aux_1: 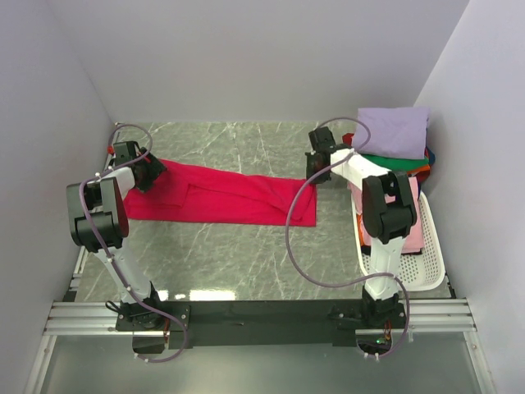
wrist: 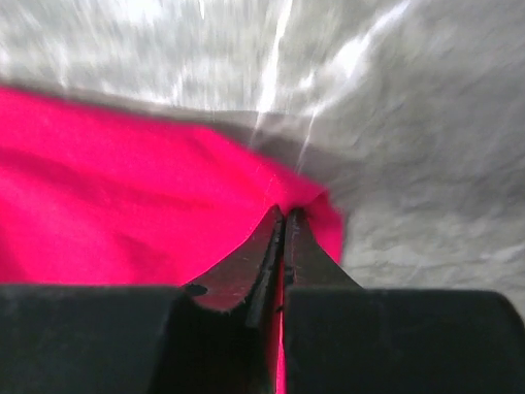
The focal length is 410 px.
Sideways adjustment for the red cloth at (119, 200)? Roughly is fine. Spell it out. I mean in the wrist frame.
Left: seven centimetres.
